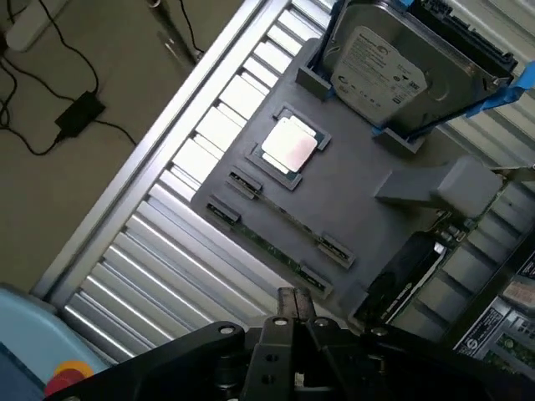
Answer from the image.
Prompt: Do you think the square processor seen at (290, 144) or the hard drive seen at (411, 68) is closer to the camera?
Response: The hard drive

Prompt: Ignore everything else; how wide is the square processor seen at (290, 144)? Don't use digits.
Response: Four centimetres

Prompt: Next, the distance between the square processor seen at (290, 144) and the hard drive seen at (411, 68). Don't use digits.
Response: Thirteen centimetres

